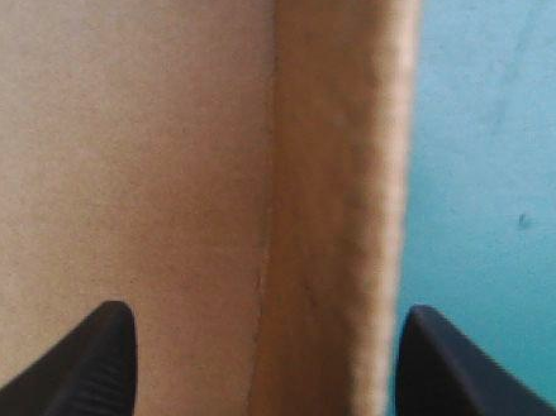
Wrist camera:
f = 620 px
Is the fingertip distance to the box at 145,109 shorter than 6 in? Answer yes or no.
yes

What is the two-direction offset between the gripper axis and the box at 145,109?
1.2 in to the left; 1.4 in up

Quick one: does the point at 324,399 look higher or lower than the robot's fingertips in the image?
lower

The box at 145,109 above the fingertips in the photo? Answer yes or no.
yes

